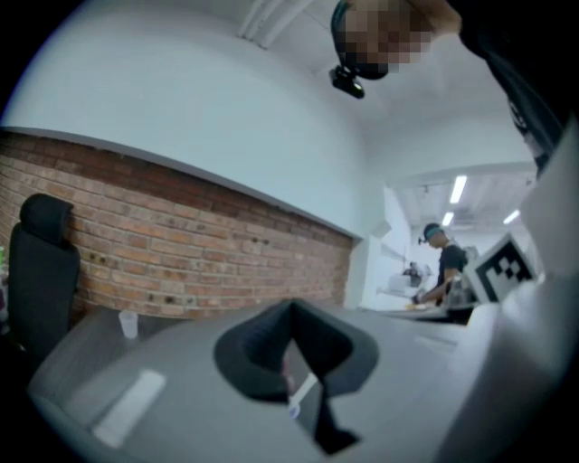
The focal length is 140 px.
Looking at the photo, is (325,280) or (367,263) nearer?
(325,280)

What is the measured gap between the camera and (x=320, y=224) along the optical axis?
3.449 feet

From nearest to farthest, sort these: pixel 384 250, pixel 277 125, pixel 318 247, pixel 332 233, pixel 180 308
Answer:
pixel 180 308, pixel 277 125, pixel 318 247, pixel 332 233, pixel 384 250

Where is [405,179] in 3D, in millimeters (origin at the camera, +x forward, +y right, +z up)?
(1166, 1257, 578)

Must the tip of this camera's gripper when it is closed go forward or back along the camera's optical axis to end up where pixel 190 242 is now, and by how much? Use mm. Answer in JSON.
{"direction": "forward", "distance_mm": 410}

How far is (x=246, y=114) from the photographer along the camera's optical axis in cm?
54.5

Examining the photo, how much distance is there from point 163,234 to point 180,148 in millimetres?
353

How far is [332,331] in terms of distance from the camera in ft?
0.209

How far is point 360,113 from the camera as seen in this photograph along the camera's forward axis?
1349 millimetres

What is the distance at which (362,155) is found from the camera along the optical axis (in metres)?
1.400

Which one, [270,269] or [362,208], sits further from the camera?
[362,208]

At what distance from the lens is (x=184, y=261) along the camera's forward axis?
0.500 meters

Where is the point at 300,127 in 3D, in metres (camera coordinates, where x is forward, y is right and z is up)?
(0.774, 0.071, 0.695)

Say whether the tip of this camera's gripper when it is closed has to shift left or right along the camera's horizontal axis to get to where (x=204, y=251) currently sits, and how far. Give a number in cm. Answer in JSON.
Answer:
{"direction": "left", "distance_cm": 39.8}

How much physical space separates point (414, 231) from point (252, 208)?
6.315 meters

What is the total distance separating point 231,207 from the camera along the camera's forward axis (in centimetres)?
63.8

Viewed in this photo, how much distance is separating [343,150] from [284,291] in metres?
1.279

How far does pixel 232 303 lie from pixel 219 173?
61.5cm

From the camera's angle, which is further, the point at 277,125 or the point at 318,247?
the point at 318,247

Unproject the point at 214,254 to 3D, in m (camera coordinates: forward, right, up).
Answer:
(0.586, -0.351, -0.103)

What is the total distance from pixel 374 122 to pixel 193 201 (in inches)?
91.42

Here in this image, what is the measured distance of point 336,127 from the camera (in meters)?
1.064

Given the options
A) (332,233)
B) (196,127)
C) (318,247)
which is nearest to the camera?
(196,127)

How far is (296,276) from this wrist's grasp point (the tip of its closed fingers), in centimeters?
81.0

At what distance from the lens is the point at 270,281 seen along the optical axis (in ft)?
2.499

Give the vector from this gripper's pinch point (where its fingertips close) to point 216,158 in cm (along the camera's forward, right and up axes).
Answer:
(36.5, -30.5, 35.3)

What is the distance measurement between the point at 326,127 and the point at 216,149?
939 millimetres
